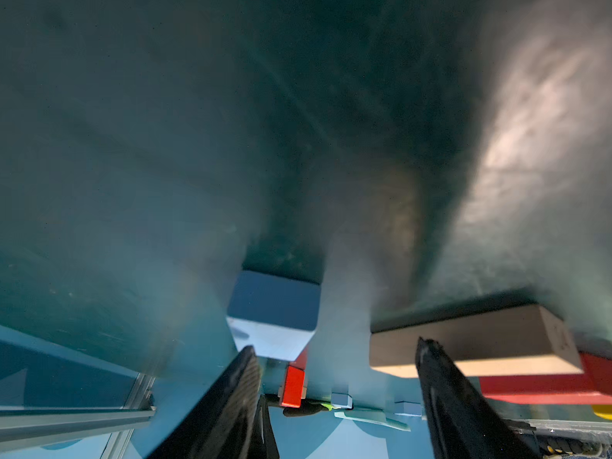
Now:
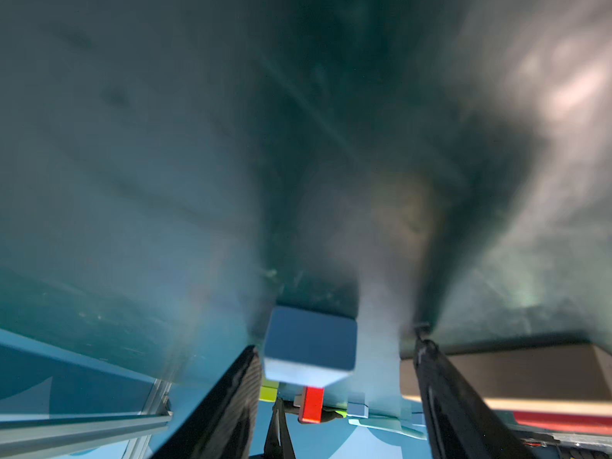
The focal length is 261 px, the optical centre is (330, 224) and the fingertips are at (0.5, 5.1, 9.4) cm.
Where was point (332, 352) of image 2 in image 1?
[294, 315]
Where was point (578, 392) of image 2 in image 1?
[523, 349]
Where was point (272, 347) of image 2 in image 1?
[235, 309]
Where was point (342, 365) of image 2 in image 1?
[303, 326]
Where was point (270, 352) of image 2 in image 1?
[232, 313]
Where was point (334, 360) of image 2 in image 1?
[296, 322]
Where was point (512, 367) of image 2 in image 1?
[468, 331]
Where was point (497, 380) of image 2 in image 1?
[455, 344]
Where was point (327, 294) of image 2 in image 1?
[288, 254]
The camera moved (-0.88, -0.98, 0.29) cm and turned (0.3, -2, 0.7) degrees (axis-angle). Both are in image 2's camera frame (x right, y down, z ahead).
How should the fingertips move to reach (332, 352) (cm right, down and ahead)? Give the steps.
Match in image 1: (294, 315)
Lens distortion: small
With the camera's turn undone = (294, 315) rotated by (-0.3, 2, -0.7) degrees = (304, 317)
Parallax in y = 317 - 352 = -35 px
Pixels from centre = 317 - 224 = 93 px
Depth = (focal length * move down - pixels from centre * move ahead) / parallax = (261 * (-0.98) - 93 * 0.29) / (-35) = (-255.78 - 26.97) / (-35) = -282.75 / (-35) = 8.1 cm
Right of the camera: about 0.0 cm
Down from the camera: about 3.7 cm
Offset = (right, down, depth) - fingertips = (0.0, 3.7, 8.1) - (0.5, 5.1, 9.4) = (-0.5, -1.4, -1.3) cm
Would closing now pinch that exact spot? no
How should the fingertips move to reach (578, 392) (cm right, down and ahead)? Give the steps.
Match in image 1: (523, 349)
Lens distortion: small
With the camera's turn undone = (523, 349) rotated by (-0.3, 2, -0.7) degrees = (540, 352)
Parallax in y = 352 - 392 = -40 px
Pixels from centre = 352 - 224 = 128 px
Depth = (focal length * move down - pixels from centre * move ahead) / parallax = (261 * (-0.98) - 128 * 0.29) / (-40) = (-255.78 - 37.12) / (-40) = -292.9 / (-40) = 7.3 cm
Right of the camera: about 7.0 cm
Down from the camera: about 4.4 cm
Offset = (right, down, depth) - fingertips = (7.0, 4.4, 7.3) - (0.5, 5.1, 9.4) = (6.5, -0.7, -2.1) cm
Would closing now pinch that exact spot? no
